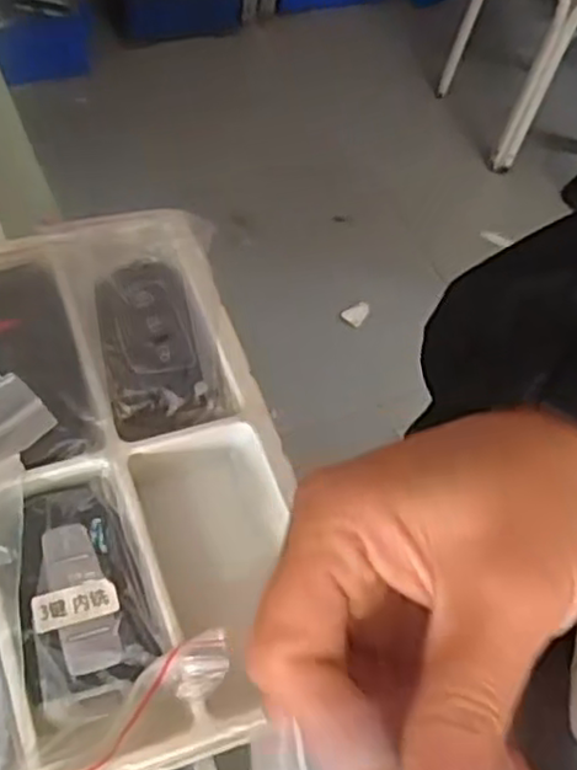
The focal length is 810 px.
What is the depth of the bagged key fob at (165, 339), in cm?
27.6
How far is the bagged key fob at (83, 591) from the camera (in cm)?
23.5
